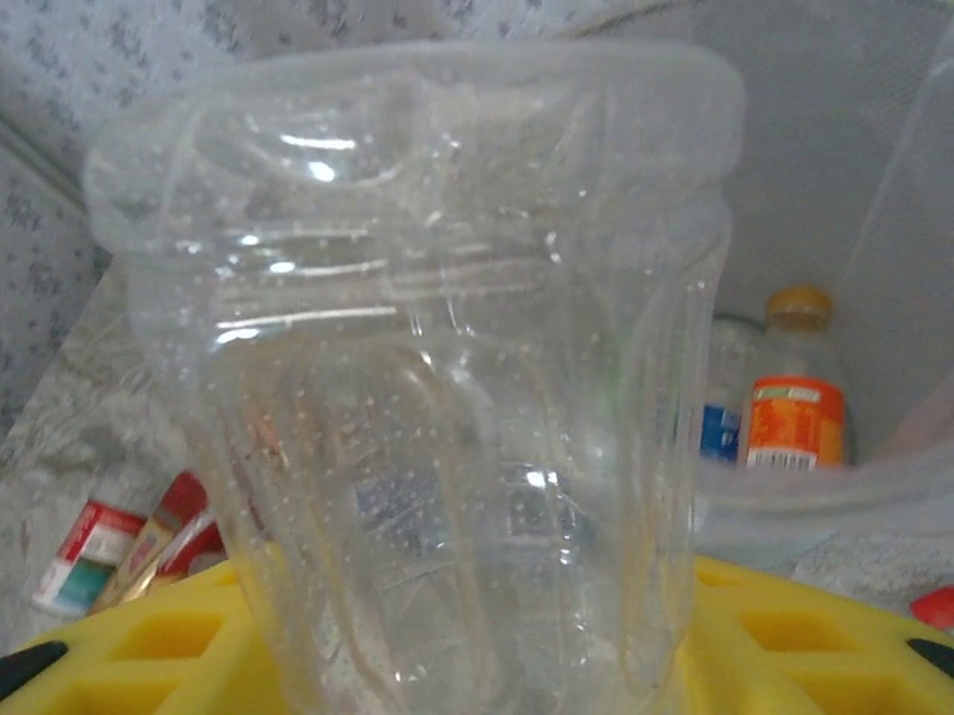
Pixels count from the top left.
**For a two-finger grasp, how wide is the orange-filled bottle? In inches, please. Number only.**
2.2

